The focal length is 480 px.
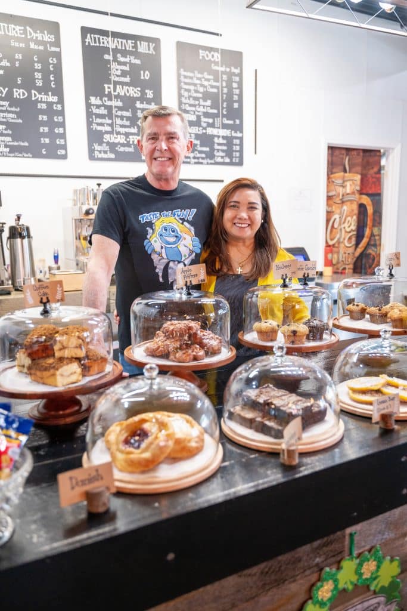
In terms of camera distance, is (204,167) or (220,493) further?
(204,167)

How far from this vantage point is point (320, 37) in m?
5.14

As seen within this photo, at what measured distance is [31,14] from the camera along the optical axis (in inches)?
148

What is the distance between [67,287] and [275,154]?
2715mm

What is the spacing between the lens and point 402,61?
583 cm

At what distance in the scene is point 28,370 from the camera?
1548 mm

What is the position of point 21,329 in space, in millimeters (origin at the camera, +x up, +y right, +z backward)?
(-84, -646, -1707)

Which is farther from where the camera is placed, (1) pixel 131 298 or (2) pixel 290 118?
(2) pixel 290 118

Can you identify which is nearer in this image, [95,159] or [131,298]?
[131,298]

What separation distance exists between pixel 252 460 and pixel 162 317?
94 centimetres

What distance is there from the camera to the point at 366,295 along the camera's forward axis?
2594 mm

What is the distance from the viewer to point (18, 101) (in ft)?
12.6

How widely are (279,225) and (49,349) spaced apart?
4060 millimetres

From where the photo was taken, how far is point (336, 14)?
5.18 metres

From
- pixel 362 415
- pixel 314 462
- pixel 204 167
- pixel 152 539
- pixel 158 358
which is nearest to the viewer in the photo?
pixel 152 539

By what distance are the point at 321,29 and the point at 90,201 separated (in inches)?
130

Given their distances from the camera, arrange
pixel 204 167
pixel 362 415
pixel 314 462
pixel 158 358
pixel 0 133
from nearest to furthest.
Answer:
pixel 314 462, pixel 362 415, pixel 158 358, pixel 0 133, pixel 204 167

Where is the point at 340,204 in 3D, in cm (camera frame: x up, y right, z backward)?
(127, 172, -604)

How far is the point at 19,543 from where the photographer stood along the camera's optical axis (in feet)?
3.13

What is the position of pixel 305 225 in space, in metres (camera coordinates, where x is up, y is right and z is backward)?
(0.90, 1.14, -5.37)

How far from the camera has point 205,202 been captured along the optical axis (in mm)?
2662

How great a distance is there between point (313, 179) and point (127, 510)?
4.86 metres

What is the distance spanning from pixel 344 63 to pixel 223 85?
161 cm
